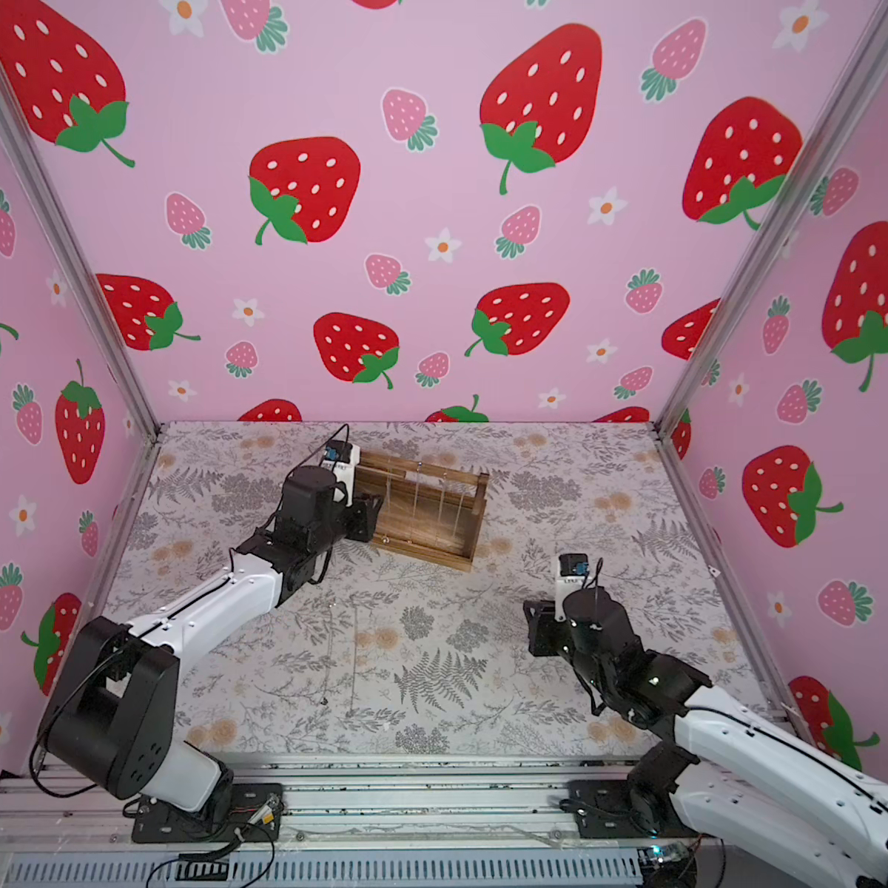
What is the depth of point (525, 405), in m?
1.235
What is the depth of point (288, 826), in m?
0.750
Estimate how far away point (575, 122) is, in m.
0.810
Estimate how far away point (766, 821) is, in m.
0.553
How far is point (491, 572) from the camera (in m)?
1.005
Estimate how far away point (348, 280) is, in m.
1.004
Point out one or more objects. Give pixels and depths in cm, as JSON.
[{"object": "aluminium base rail", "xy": [436, 819], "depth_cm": 75.3}]
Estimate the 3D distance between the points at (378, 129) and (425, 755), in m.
0.946
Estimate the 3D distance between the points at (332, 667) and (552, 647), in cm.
35.6
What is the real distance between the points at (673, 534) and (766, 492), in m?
0.174
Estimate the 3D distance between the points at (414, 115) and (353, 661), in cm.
85.8
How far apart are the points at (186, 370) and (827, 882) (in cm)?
120.5
